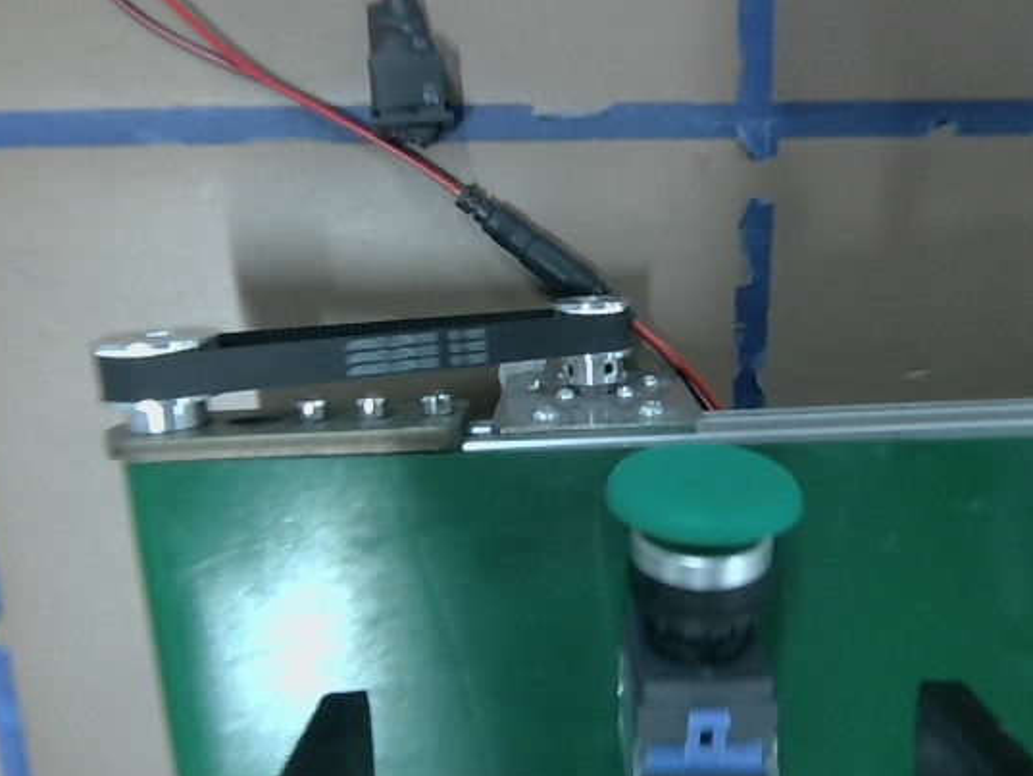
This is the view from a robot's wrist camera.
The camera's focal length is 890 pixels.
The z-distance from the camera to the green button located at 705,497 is 19.1 cm.
